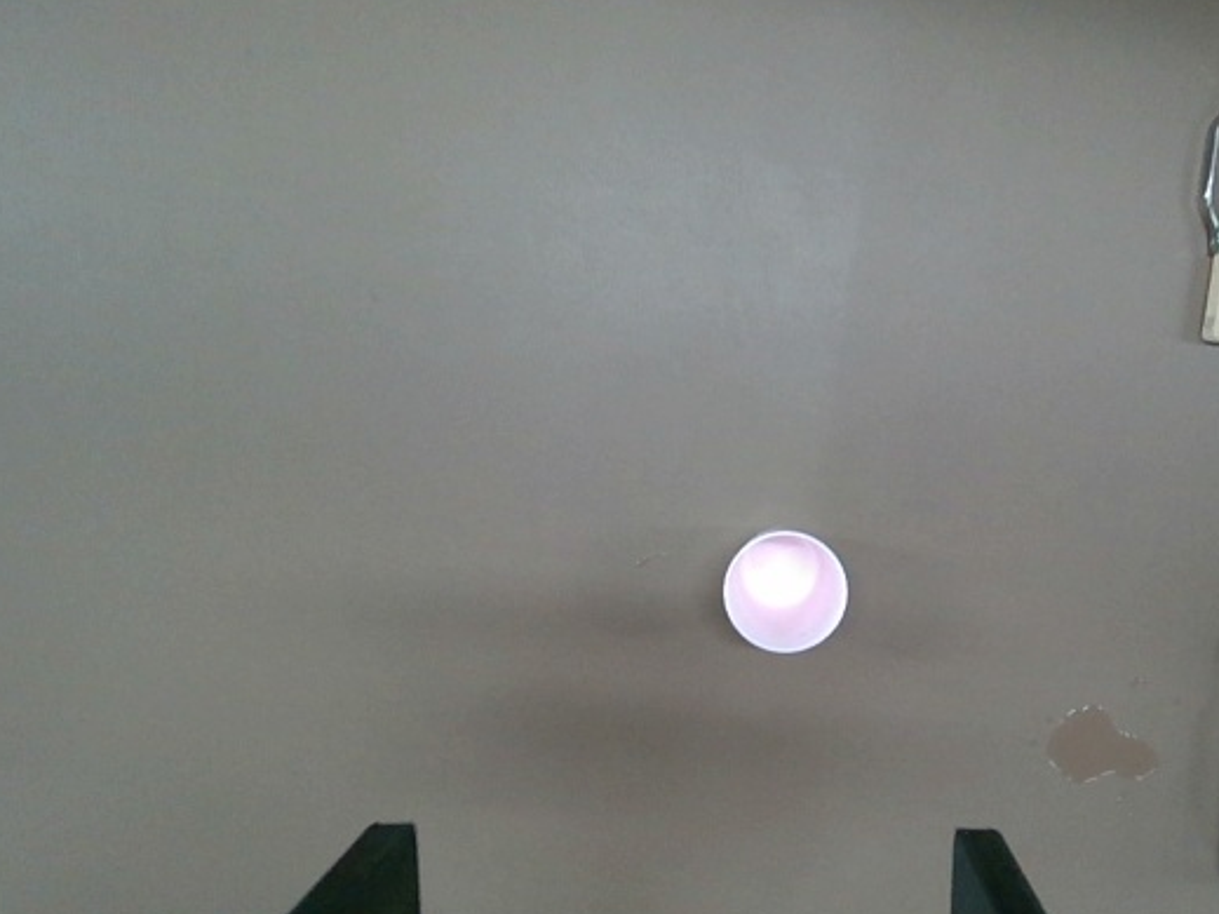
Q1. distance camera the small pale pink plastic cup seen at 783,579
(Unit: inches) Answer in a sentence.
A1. In camera coordinates, the small pale pink plastic cup seen at 783,579 has a depth of 25.1 inches.

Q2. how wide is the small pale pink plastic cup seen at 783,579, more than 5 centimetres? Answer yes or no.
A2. yes

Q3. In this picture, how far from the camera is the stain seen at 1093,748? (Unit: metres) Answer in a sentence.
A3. Measured from the camera, the stain seen at 1093,748 is 0.676 metres away.

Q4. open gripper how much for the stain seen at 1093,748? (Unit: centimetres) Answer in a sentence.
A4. The breadth of the stain seen at 1093,748 is about 4.7 centimetres.

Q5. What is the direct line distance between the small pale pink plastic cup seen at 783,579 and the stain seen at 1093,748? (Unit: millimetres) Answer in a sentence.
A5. The actual distance between the small pale pink plastic cup seen at 783,579 and the stain seen at 1093,748 is close to 269 millimetres.

